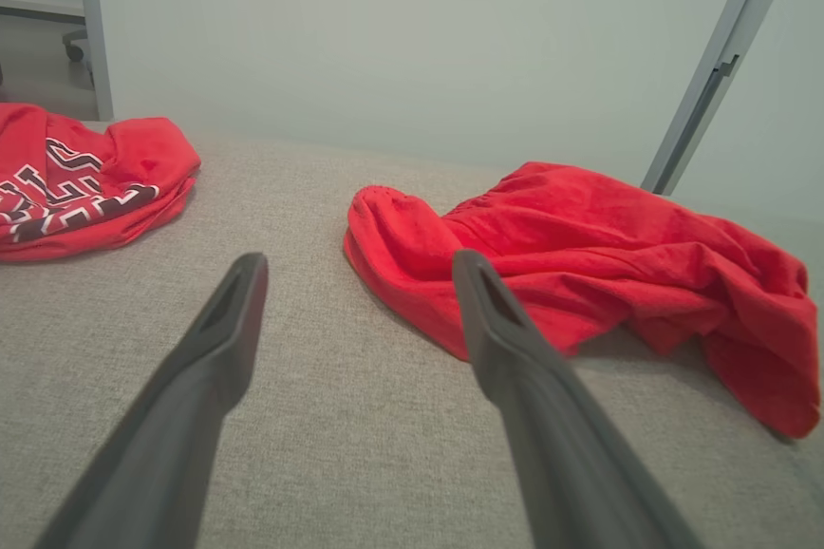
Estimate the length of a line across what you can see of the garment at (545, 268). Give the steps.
True size ~ 24.7 cm
Opposite edges: (349, 222), (814, 332)
Size in pixels = sqrt((814 - 349)**2 + (332 - 222)**2) = 478 px
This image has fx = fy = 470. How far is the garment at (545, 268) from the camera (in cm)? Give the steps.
Distance from the camera = focal length * true size / size in pixels = 470 * 24.7 / 478 = 24.3 cm
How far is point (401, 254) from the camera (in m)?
0.286
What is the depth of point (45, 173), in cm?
32.0
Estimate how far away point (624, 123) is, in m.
0.775
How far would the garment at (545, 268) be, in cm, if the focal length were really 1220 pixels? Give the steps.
Distance from the camera = focal length * true size / size in pixels = 1220 * 24.7 / 478 = 63.0 cm
